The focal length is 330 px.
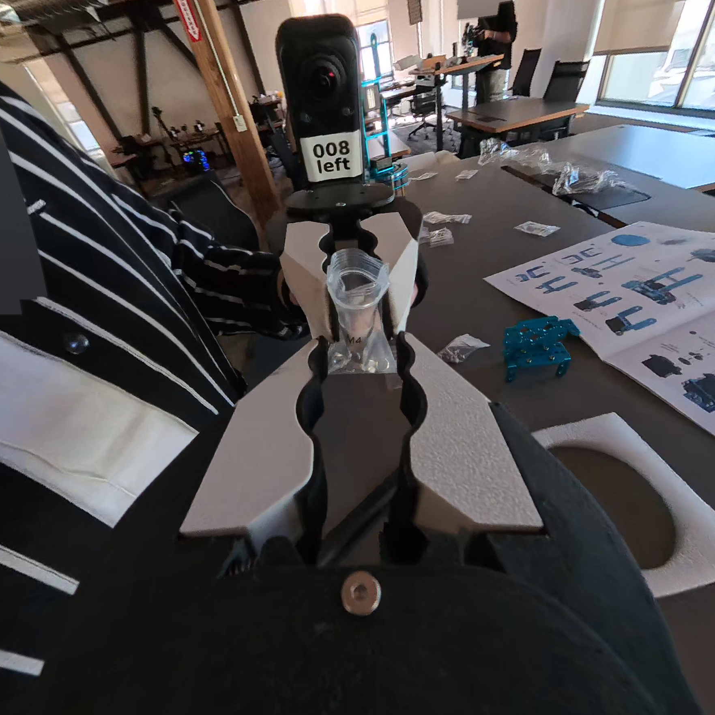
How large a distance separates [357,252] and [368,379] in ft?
0.837

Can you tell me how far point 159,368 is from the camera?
248 millimetres

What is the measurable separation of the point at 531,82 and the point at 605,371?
605.8 centimetres

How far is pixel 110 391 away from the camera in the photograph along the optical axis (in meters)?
0.211

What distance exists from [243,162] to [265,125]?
6.651ft

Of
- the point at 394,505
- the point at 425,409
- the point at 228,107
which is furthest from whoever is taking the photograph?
the point at 228,107

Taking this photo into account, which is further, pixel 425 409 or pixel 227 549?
pixel 425 409

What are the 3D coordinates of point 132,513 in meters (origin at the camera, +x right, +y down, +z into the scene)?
(-0.045, 0.032, 0.066)

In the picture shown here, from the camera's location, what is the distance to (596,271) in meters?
0.429

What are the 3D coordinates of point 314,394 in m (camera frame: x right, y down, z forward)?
(-0.014, 0.012, 0.104)

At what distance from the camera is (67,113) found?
3314mm

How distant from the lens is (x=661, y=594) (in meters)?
0.183

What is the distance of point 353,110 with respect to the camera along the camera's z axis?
20.1cm

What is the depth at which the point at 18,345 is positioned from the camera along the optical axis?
0.590ft

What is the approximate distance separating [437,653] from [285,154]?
3.395 m

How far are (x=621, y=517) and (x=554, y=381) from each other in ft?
0.434

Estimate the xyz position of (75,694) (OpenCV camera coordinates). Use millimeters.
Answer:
(-38, 45, 44)

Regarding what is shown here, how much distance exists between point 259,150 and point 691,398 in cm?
410.8

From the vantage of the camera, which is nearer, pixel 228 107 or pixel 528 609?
pixel 528 609

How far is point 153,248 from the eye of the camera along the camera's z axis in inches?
12.58

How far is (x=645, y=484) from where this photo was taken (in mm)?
233

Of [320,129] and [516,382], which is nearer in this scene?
[320,129]

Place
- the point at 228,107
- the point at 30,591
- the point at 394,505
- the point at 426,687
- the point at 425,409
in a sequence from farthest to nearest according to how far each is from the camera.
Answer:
the point at 228,107 → the point at 394,505 → the point at 30,591 → the point at 425,409 → the point at 426,687
